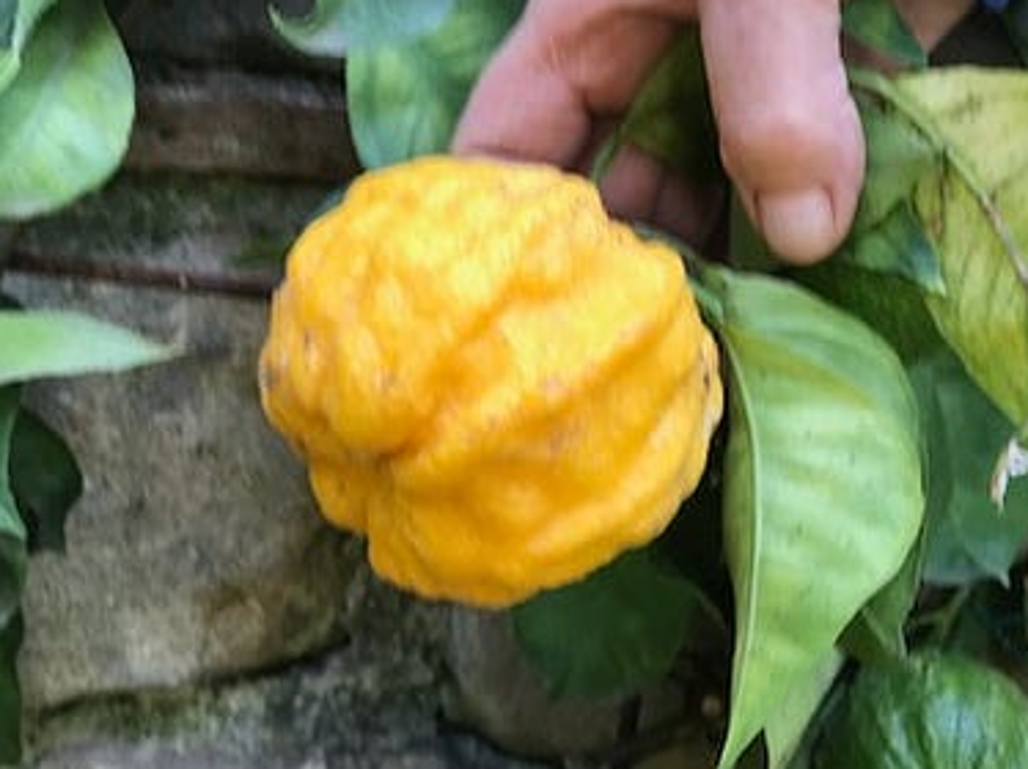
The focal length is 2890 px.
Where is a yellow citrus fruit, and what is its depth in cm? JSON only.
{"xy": [490, 377], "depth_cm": 44.3}
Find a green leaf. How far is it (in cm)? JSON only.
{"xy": [806, 487], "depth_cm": 47.1}
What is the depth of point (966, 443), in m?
0.534
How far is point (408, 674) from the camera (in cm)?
59.8
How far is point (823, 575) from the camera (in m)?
0.464
